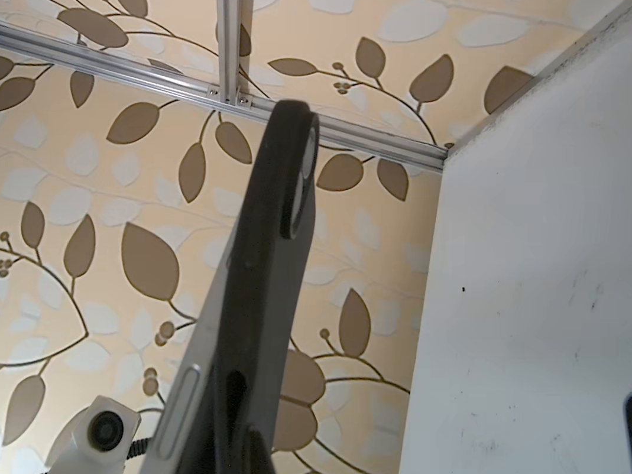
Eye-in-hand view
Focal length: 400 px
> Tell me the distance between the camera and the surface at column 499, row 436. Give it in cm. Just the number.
45.9
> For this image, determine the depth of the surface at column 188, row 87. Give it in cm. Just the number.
75.1
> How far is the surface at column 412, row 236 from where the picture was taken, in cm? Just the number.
80.9
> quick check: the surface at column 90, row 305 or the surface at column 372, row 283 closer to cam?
surface at column 90, row 305
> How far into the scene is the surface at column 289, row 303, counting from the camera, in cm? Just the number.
12.7
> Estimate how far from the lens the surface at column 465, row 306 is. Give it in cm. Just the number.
58.3
